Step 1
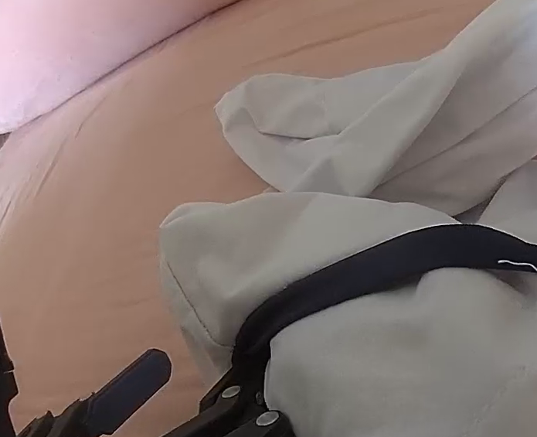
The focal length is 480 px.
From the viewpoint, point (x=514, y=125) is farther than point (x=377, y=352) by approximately 55 mm.
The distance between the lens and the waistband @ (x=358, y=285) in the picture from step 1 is 124 mm.
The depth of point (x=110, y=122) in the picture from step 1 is 671 mm.
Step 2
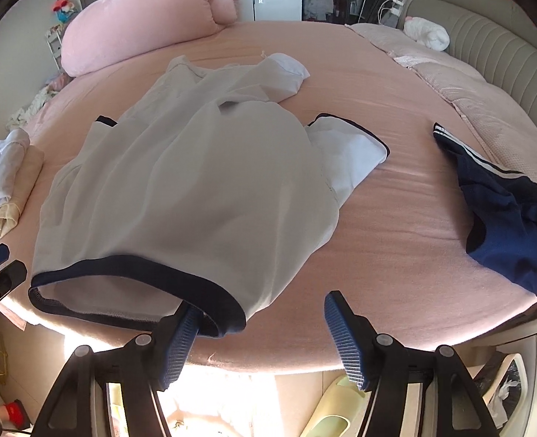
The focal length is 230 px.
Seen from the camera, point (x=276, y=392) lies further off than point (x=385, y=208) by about 248 mm.
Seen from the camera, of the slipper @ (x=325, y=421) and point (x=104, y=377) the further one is the slipper @ (x=325, y=421).
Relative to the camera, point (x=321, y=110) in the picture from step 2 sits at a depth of 285 mm.
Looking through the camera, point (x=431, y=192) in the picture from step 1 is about 177 mm away.
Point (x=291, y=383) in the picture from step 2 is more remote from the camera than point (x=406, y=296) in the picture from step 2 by 307 mm.
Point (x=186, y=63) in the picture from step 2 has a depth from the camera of 334 mm.
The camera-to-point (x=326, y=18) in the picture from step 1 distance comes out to 530 mm.
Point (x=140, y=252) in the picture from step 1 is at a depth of 365 mm.
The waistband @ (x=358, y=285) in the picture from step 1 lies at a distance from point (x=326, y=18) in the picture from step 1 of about 482 mm.
